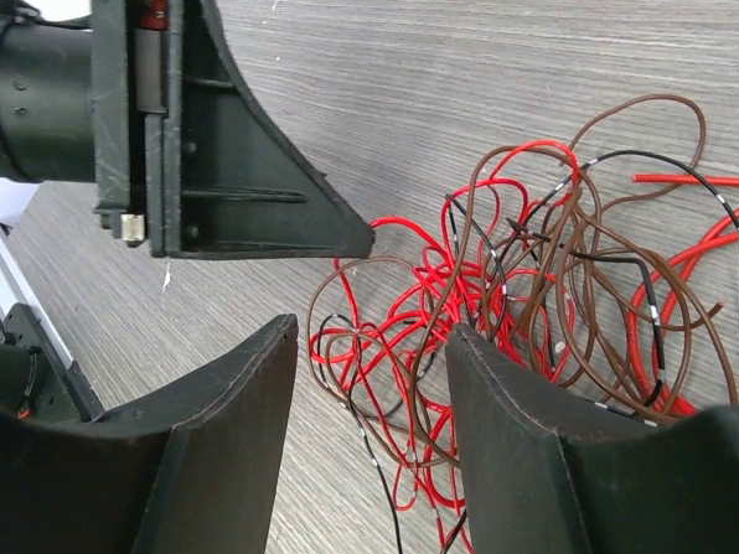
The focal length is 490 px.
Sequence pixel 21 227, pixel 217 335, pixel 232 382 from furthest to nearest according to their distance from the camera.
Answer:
pixel 21 227 > pixel 217 335 > pixel 232 382

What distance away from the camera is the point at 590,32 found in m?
0.232

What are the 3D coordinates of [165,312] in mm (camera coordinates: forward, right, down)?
(341, -143, 25)

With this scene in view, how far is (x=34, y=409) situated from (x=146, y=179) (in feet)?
1.008

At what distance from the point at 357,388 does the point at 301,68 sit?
23.9 cm

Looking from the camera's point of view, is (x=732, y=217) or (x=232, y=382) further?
(x=732, y=217)

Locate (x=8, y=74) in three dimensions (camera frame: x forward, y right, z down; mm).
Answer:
(157, -117, -65)

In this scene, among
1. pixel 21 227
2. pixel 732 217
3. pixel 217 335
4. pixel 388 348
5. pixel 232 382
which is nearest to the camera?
pixel 232 382

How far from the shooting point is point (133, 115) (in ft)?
0.512

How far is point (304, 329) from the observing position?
26.8cm

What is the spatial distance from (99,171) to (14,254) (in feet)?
1.544

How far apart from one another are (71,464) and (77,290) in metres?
0.436

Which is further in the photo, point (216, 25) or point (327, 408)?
point (327, 408)

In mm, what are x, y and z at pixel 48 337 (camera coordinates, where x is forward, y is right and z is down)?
(418, -275, 52)

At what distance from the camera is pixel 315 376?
0.251 meters

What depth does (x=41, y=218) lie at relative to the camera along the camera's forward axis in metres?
0.516

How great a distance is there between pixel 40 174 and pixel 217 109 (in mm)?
70

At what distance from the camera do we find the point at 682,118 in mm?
196

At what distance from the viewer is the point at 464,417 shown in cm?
11.8

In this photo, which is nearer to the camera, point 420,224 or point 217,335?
point 420,224

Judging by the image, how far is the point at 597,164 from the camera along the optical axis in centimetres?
20.9

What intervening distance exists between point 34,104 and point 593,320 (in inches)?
8.32

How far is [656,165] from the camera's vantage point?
19.5 cm
